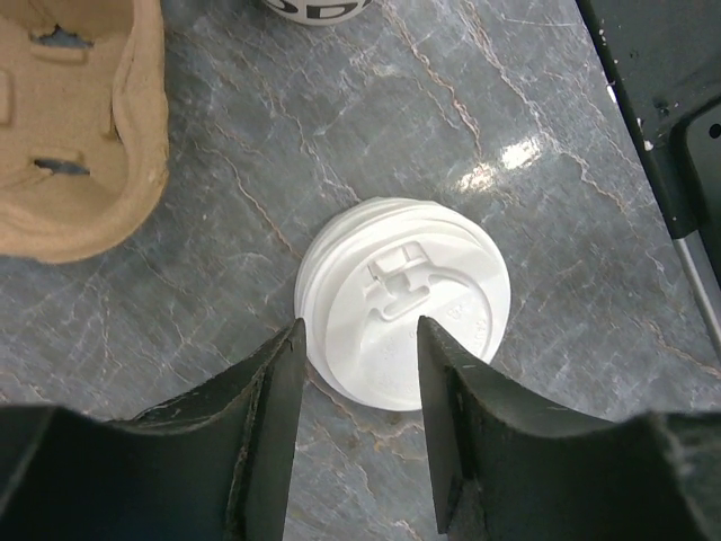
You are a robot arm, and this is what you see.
Q: Which has the larger distance to the camera, the lid located at (402, 316) or the spot at (486, 459)?
A: The lid located at (402, 316)
Q: Estimate the camera's range to the spot at (10, 309). I need it in inches. No need to be exact.
A: 7 in
Q: Let me check the distance from the spot at (10, 309) to the spot at (78, 33). I need it in inches. No need to be exact.
A: 4 in
Q: How far does the spot at (607, 233) lie from the point of view of this shot, in inches? No need to be exact.
A: 8 in
Q: How much distance lies between the spot at (607, 233) and the lid located at (402, 316), point to point, in inches? No need to be exact.
A: 4 in
